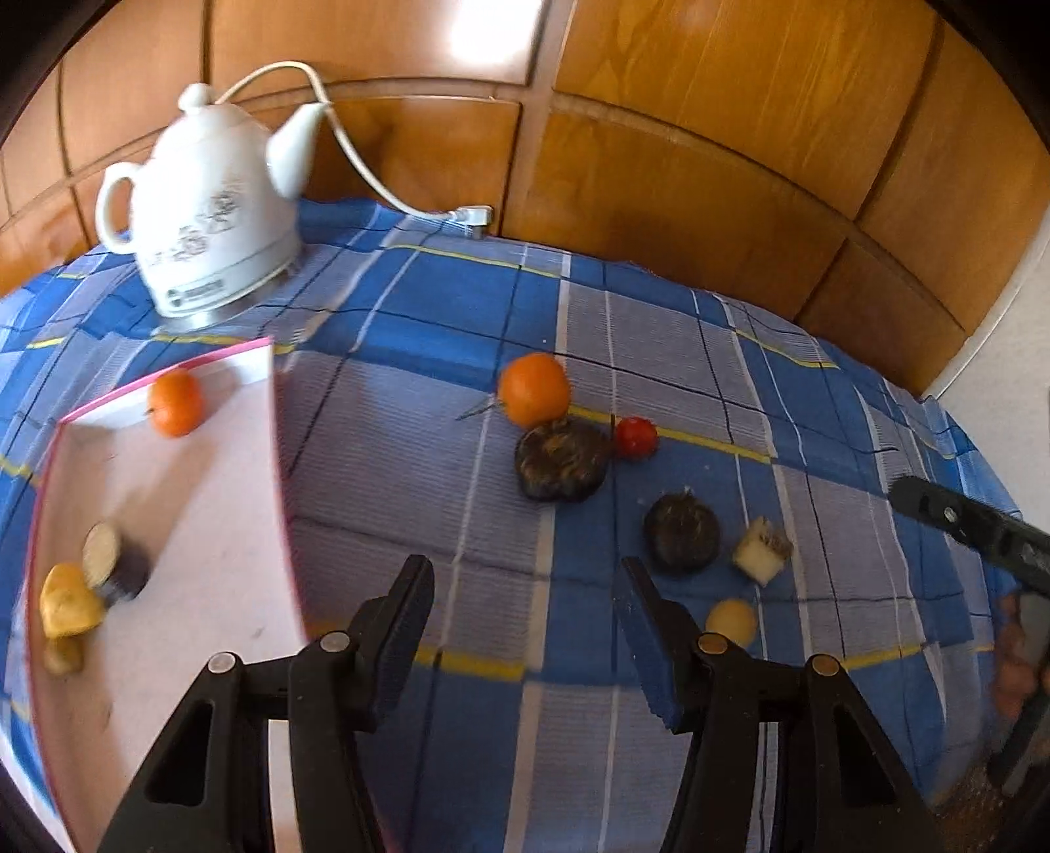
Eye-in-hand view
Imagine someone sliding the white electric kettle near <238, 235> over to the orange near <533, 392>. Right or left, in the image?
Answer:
right
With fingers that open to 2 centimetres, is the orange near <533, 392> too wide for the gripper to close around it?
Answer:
yes
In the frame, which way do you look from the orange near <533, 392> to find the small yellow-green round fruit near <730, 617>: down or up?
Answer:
down
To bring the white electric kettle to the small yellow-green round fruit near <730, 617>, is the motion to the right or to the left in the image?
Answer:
right
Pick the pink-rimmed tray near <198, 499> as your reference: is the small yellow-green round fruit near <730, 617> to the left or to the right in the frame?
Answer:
right
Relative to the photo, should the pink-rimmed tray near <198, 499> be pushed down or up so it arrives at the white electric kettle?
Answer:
up
